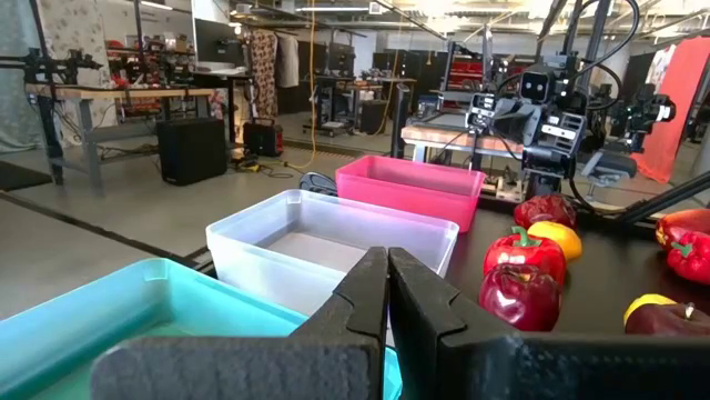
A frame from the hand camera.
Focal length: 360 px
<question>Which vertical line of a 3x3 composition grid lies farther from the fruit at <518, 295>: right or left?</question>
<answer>left</answer>
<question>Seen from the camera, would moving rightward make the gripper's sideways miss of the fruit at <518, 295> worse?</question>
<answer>no</answer>
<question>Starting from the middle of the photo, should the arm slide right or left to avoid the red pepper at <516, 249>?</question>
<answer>left</answer>
